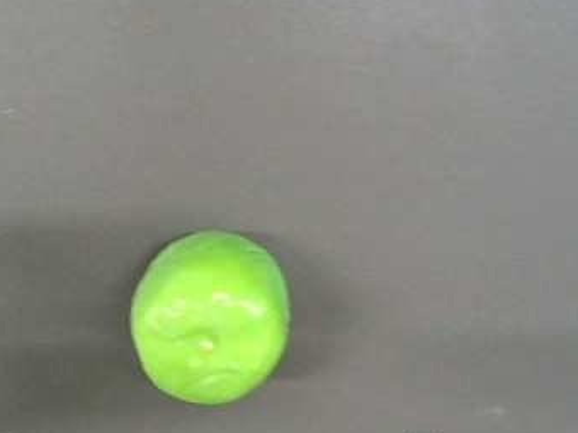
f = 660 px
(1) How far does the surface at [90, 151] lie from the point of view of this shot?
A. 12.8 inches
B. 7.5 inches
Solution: A
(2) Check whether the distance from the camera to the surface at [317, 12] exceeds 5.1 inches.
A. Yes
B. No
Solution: A
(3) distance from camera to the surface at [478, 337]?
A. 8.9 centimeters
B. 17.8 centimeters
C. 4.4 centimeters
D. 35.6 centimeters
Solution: D
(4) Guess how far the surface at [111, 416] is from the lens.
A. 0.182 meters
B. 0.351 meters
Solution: B
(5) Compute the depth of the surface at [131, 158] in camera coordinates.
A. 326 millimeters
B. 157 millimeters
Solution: A
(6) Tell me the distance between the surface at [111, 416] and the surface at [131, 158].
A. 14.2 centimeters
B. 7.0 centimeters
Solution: A
